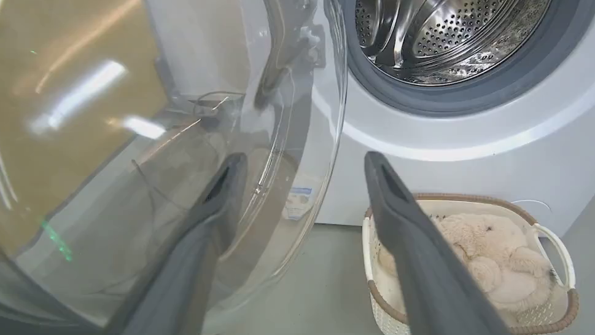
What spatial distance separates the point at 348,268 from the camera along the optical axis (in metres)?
0.648

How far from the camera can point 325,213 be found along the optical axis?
677 millimetres

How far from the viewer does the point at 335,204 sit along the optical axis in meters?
0.649

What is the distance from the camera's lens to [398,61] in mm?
799

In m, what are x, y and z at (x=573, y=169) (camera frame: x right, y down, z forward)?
(0.473, 0.006, 0.481)

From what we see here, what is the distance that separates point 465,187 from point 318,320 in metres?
0.369

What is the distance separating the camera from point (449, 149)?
0.516m

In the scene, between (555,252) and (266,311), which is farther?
(266,311)

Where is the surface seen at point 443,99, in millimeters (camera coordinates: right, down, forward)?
(235, -109, 468)

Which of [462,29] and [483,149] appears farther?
[462,29]

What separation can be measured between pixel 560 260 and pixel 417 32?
58.5cm

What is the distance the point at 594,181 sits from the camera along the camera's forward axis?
489mm

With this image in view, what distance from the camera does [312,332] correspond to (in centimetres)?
56.5

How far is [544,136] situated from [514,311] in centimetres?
27.9

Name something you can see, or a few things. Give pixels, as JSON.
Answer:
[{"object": "bowl", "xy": [105, 114]}]

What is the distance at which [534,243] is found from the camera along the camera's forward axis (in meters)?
0.474

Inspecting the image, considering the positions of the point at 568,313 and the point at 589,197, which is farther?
the point at 589,197

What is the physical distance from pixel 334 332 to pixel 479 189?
14.70 inches
